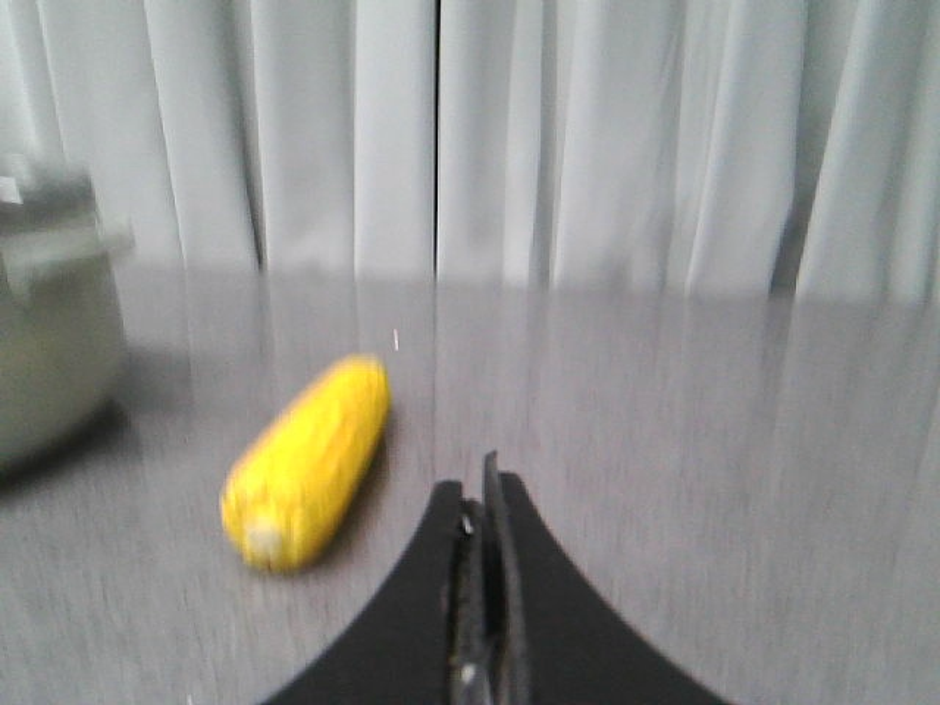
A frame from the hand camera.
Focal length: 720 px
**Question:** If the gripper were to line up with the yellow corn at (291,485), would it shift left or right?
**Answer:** left

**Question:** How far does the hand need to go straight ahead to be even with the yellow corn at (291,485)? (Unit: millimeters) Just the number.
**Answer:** 176

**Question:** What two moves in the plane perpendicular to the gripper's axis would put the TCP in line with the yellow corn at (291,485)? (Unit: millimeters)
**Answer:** left: 80, then down: 102

